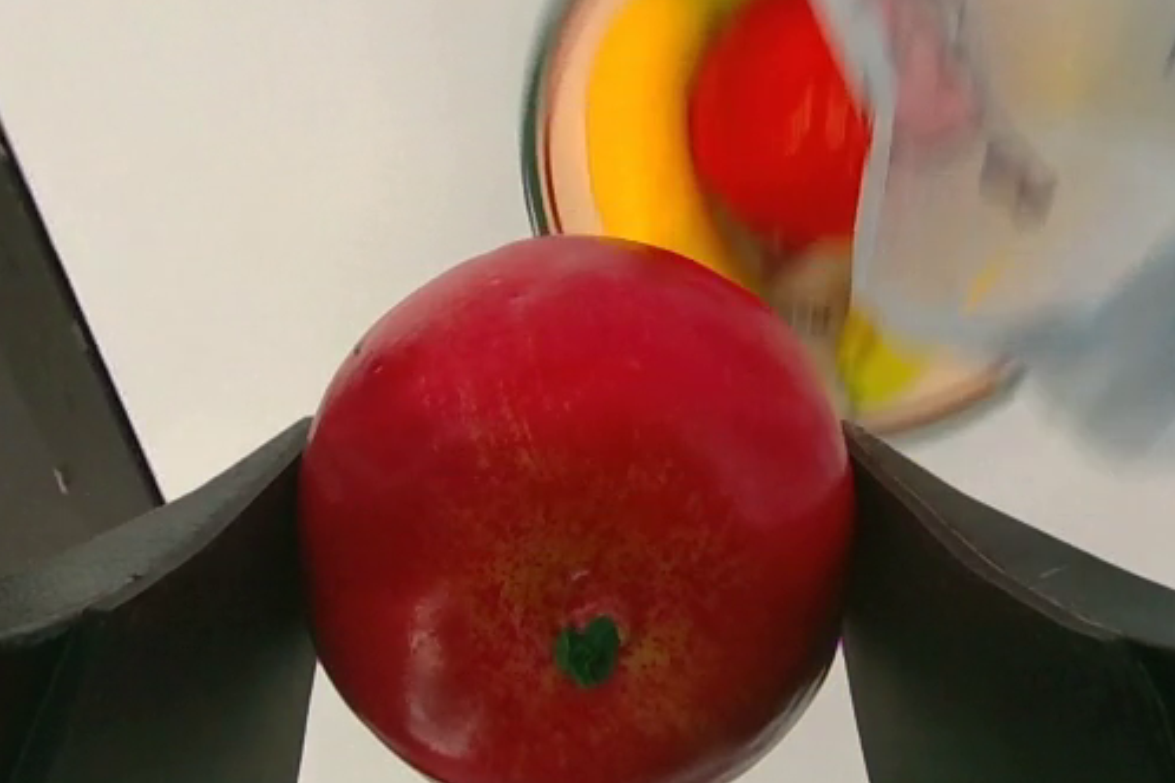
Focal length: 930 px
the red ball_width - 4.8 cm.
camera depth of the banana - 27.8 cm.
physical length of the red ball - 6.8 cm.
